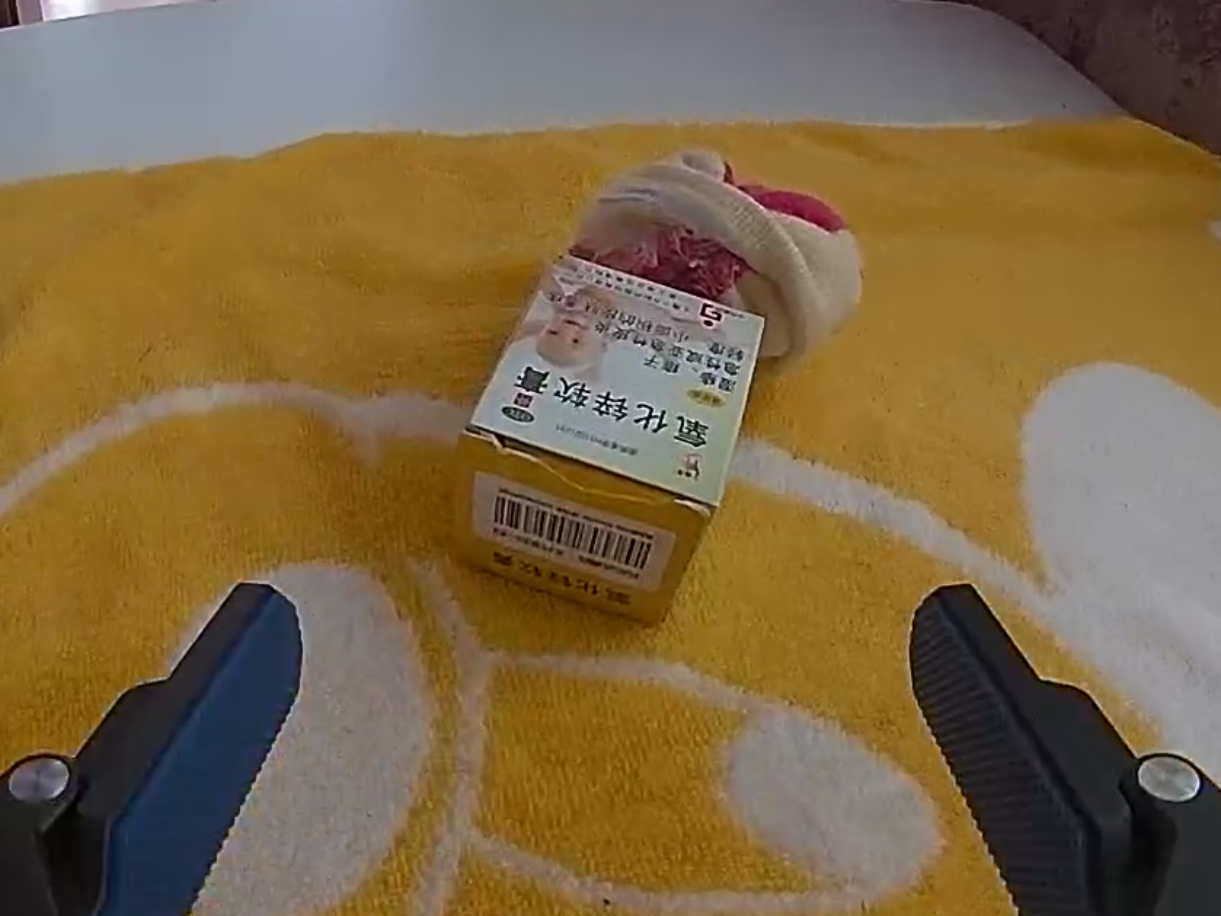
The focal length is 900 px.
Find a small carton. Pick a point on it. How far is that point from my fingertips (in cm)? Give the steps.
Where the fingertips would meet: at (602, 585), depth ≈ 13.1 cm
Small carton: at (609, 414), depth ≈ 15.1 cm
Ahead = object depth - fingertip depth = 15.1 - 13.1 = 2.0 cm
Right of the fingertips ≈ 0.1 cm
Down from the fingertips ≈ -2.4 cm
Straight-line distance = √(ahead² + right² + down²) = √(2.0² + 0.1² + (-2.4)²) = 3.1 cm
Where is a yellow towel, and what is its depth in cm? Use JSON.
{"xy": [569, 913], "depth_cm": 12.9}
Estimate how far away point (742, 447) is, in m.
0.210
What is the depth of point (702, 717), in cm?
16.1
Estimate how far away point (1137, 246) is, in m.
0.319
